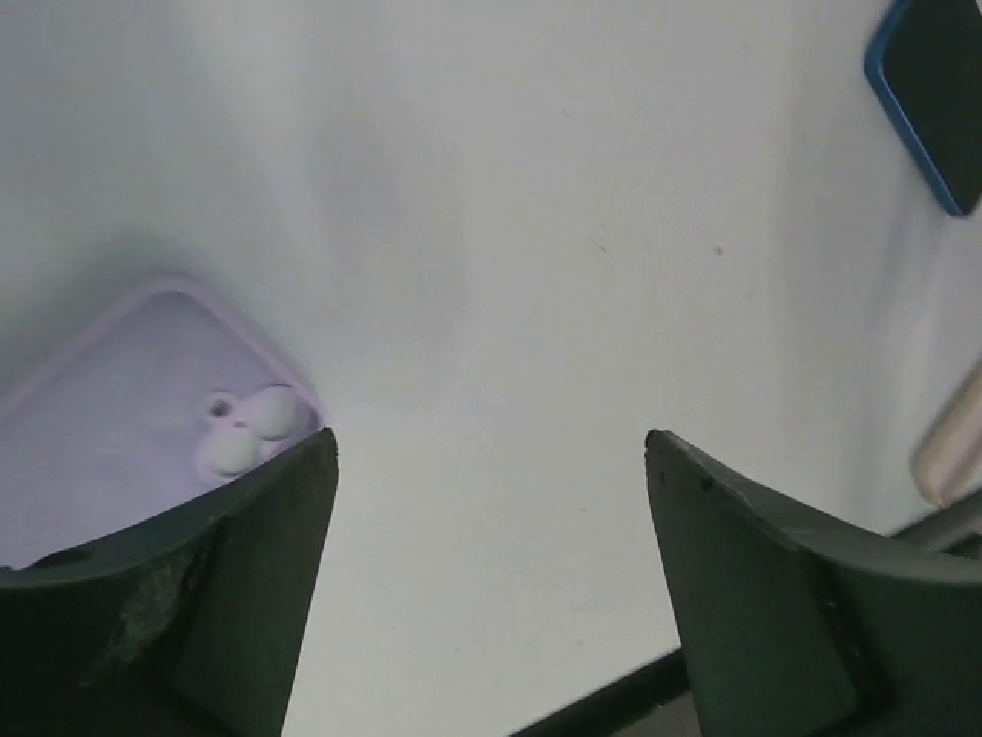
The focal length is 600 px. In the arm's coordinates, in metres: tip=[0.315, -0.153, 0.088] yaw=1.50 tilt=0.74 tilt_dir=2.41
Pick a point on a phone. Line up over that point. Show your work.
Phone: pixel (925, 46)
Going straight down, the gripper lands at: (385, 356)
Error right in the image ~ 0.285 m
Error up in the image ~ 0.118 m
Image right, in the arm's axes = (cos(yaw), sin(yaw)) = (cos(1.50), sin(1.50)) = (0.071, 0.997)
Image up, in the arm's axes = (-sin(yaw), cos(yaw)) = (-0.997, 0.071)
Move = error right * image right + error up * image up = 0.285 * (0.071, 0.997) + 0.118 * (-0.997, 0.071) = (-0.097, 0.293) m
New position = tip + move = (0.315, -0.153) + (-0.097, 0.293) = (0.218, 0.140) m
Length of the move = sqrt((-0.097)**2 + 0.293**2) = 0.309 m
Lined up to begin with (within 0.02 m)? 0.309 >= 0.02, so no
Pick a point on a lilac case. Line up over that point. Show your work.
Lilac case: pixel (117, 429)
Going straight down, the gripper lands at: (385, 356)
Error right in the image ~ -0.086 m
Error up in the image ~ -0.010 m
Image right, in the arm's axes = (cos(yaw), sin(yaw)) = (cos(1.50), sin(1.50)) = (0.071, 0.997)
Image up, in the arm's axes = (-sin(yaw), cos(yaw)) = (-0.997, 0.071)
Move = error right * image right + error up * image up = -0.086 * (0.071, 0.997) + (-0.010) * (-0.997, 0.071) = (0.004, -0.086) m
New position = tip + move = (0.315, -0.153) + (0.004, -0.086) = (0.319, -0.239) m
Length of the move = sqrt(0.004**2 + (-0.086)**2) = 0.086 m
Lined up to begin with (within 0.02 m)? 0.086 >= 0.02, so no
